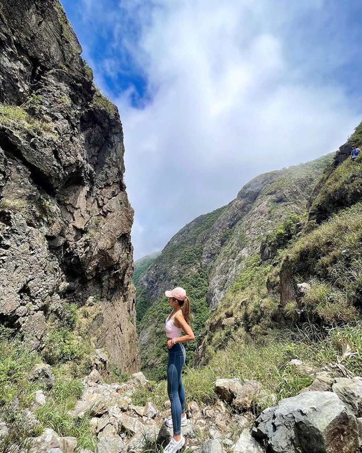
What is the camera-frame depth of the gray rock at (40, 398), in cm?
388.1
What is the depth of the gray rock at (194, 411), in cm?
359.8
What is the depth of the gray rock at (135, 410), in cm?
414.1
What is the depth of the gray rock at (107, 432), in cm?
337.3
